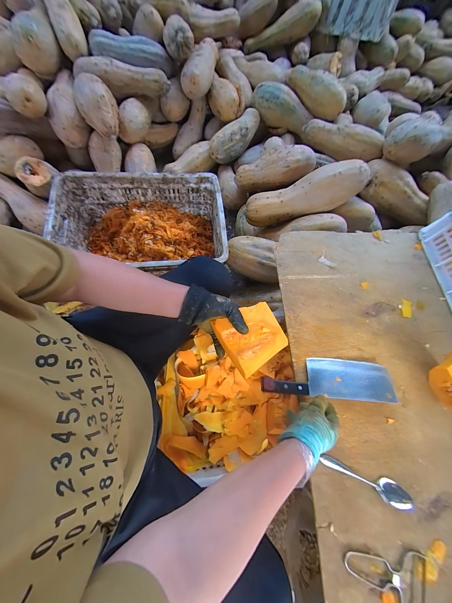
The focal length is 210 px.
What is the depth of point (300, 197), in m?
0.679
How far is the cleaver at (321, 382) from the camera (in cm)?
46.5
